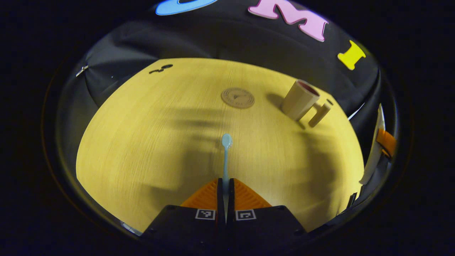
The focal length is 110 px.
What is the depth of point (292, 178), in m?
0.173
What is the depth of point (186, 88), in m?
0.288
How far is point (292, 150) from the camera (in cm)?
21.2
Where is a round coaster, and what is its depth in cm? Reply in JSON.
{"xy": [237, 97], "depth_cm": 28.8}
